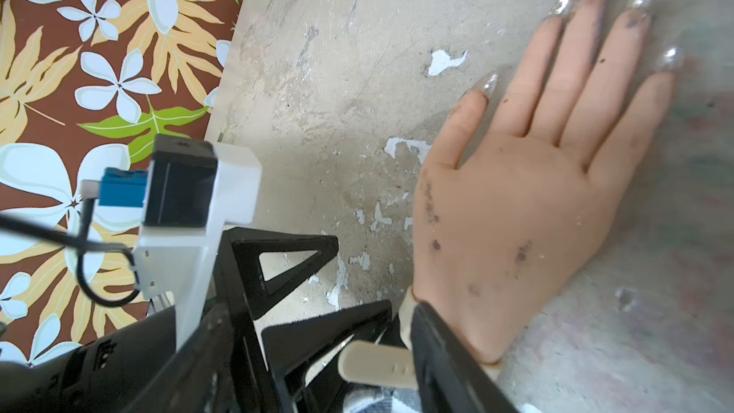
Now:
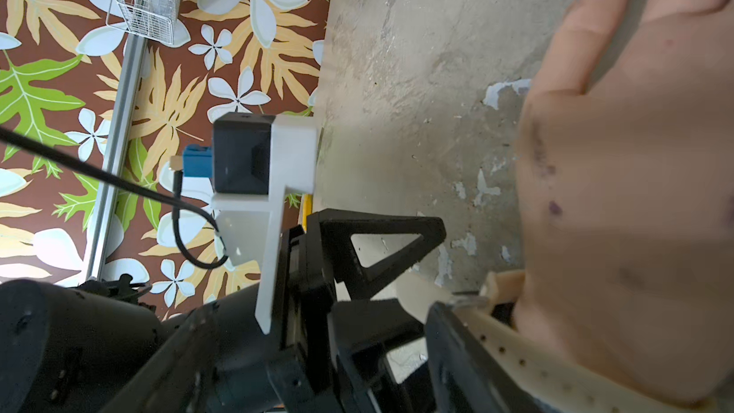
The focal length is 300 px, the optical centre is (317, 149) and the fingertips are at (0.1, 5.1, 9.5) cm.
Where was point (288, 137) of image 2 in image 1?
[234, 174]
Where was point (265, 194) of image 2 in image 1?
[201, 228]
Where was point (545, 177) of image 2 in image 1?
[432, 223]
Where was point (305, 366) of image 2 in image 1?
[234, 389]
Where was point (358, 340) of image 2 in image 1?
[289, 360]
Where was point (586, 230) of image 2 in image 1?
[453, 260]
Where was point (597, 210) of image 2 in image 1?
[462, 251]
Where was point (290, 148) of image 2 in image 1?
[235, 185]
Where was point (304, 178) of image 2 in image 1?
[245, 214]
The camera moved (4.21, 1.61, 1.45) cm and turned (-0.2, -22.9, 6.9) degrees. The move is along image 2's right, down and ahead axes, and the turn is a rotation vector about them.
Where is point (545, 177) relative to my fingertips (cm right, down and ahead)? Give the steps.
In image 1: (432, 223)
Lens distortion: small
Corrected for the turn = (432, 223) rotated by (0.2, 22.9, -6.9) degrees = (617, 217)
Disparity in x = 617 - 545 = 72 px
Pixels from centre = 617 - 317 = 300 px
Depth = (focal length * move right - pixels from centre * move ahead) / disparity = (300 * 4.21 - 300 * 1.45) / 72 = (1263 - 435) / 72 = 828 / 72 = 11.5 cm
Right of the camera = (x - centre x) * depth / focal length = (545 - 317) * 11.5 / 300 = 8.7 cm
Down from the camera = (y - centre y) * depth / focal length = (177 - 149) * 11.5 / 300 = 1.1 cm
Offset = (right, down, depth) - fingertips = (8.7, 1.1, 11.5) - (0.1, 5.1, 9.5) = (8.6, -4.0, 2.0) cm
Between the fingers? no
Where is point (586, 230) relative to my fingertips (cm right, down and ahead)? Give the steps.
In image 1: (453, 260)
Lens distortion: small
Corrected for the turn = (453, 260) rotated by (0.2, 22.9, -6.9) degrees = (661, 266)
Disparity in x = 661 - 586 = 75 px
Pixels from centre = 661 - 317 = 344 px
Depth = (focal length * move right - pixels from centre * move ahead) / disparity = (300 * 4.21 - 344 * 1.45) / 75 = (1263 - 498.8) / 75 = 764.2 / 75 = 10.2 cm
Right of the camera: about 9.2 cm
Down from the camera: about 2.5 cm
Offset = (right, down, depth) - fingertips = (9.2, 2.5, 10.2) - (0.1, 5.1, 9.5) = (9.1, -2.6, 0.7) cm
Between the fingers? no
